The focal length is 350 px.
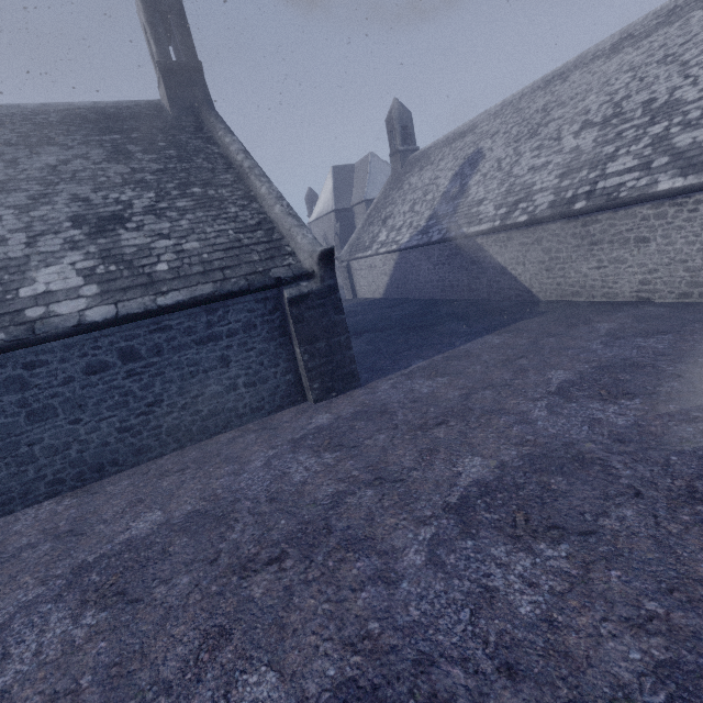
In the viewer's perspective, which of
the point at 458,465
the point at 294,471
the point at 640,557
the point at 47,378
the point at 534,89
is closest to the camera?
the point at 640,557

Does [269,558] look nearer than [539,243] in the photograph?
Yes

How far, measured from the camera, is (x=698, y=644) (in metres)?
2.40

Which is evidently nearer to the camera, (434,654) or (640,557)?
(434,654)

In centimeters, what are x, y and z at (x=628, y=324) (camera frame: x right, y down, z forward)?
(676, -66, 856)

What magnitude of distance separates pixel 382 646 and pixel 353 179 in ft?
129

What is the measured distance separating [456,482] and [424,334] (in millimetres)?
7790

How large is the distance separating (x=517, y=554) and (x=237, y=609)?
9.00 feet

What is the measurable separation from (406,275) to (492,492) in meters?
17.0

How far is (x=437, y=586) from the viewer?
3199mm

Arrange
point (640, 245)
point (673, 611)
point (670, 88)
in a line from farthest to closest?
point (670, 88) > point (640, 245) > point (673, 611)

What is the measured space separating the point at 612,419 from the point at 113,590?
6.75 metres

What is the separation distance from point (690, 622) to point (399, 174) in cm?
2786

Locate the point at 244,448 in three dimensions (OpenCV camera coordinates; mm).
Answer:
(-2023, 1837, 6641)

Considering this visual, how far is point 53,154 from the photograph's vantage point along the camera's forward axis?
29.0 feet

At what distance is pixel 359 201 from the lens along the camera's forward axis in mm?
32656

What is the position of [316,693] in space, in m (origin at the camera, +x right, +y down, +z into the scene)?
(-0.26, 2.53, 2.60)

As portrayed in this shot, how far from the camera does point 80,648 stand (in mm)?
3369

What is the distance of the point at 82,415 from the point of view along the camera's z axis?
641cm

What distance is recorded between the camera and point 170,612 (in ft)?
11.6

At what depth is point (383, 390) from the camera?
7906 mm

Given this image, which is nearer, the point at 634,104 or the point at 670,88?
the point at 670,88

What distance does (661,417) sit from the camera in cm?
483
